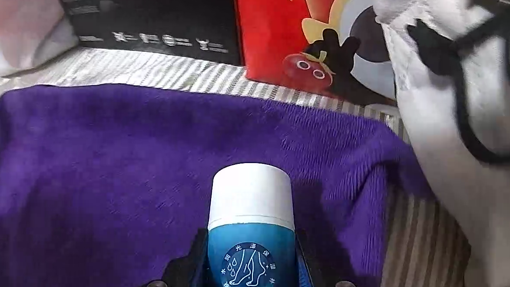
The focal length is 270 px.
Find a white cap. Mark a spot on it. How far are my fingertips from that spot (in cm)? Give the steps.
Where the fingertips would meet: pixel (253, 242), depth: about 12.9 cm
White cap: pixel (246, 191), depth: about 10.1 cm
Ahead = object depth - fingertip depth = 10.1 - 12.9 = -2.8 cm
Right of the fingertips: about -0.3 cm
Down from the fingertips: about -2.8 cm
Straight-line distance = sqrt(ahead^2 + right^2 + down^2) = sqrt((-2.8)^2 + (-0.3)^2 + (-2.8)^2) = 4.0 cm
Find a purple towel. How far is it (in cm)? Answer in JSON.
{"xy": [92, 183], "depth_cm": 15.5}
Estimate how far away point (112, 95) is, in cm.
14.9
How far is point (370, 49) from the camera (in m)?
0.120
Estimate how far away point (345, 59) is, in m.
0.134
